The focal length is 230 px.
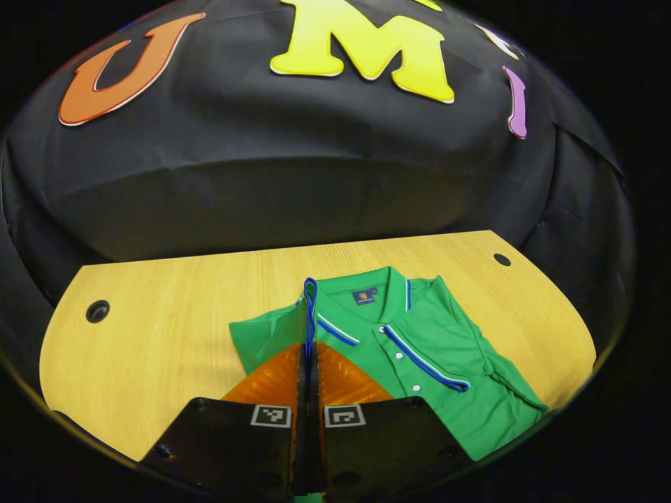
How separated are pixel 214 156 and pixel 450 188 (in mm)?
455

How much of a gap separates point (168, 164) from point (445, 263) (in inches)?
20.46

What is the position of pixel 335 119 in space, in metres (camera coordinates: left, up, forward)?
(-0.006, 0.227, 0.282)

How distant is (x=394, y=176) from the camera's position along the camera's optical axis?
371 mm

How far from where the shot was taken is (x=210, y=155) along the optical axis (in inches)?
10.22

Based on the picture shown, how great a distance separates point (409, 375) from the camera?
0.642ft

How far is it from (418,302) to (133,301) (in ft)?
1.38

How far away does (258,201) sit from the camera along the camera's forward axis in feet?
1.08

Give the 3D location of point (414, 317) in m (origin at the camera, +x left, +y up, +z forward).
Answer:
(-0.106, -0.097, 0.269)

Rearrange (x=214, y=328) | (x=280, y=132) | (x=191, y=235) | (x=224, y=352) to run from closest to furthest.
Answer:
1. (x=224, y=352)
2. (x=214, y=328)
3. (x=280, y=132)
4. (x=191, y=235)

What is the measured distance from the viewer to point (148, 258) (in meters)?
0.31

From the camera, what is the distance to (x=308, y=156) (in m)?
0.31

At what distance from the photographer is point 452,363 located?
0.673 feet

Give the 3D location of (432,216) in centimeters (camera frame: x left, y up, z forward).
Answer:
(-21.8, 8.9, 46.2)

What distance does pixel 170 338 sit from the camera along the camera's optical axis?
0.19 m

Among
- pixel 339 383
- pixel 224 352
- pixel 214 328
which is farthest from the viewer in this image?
pixel 214 328

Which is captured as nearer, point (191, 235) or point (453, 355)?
point (453, 355)

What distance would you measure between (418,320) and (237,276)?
267 mm

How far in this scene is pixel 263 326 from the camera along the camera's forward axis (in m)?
0.24

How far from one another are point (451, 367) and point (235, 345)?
0.25m

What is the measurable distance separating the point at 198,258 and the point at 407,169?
41.4 cm

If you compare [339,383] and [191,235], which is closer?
[339,383]

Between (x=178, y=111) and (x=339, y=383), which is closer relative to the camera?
(x=339, y=383)
